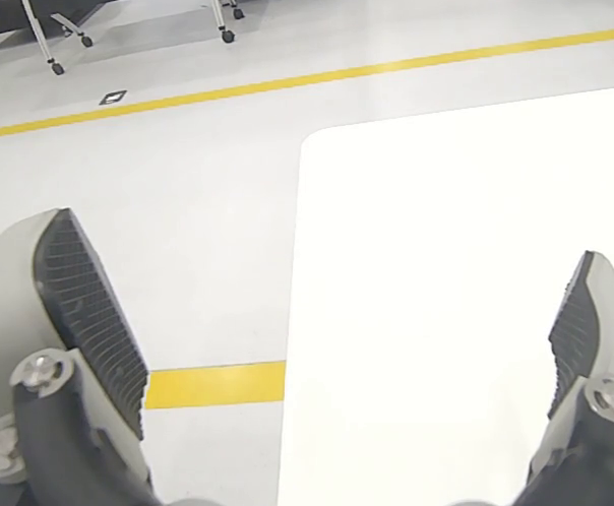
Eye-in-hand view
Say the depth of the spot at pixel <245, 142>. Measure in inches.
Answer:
75.9 inches.
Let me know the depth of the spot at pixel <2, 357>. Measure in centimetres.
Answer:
9.0 centimetres.
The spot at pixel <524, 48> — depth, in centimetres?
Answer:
201.8 centimetres.
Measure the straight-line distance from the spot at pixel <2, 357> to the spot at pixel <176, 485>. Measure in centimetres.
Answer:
110.7 centimetres.
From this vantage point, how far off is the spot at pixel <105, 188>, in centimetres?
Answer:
192.5 centimetres.
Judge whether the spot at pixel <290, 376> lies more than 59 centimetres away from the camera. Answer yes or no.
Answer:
No.
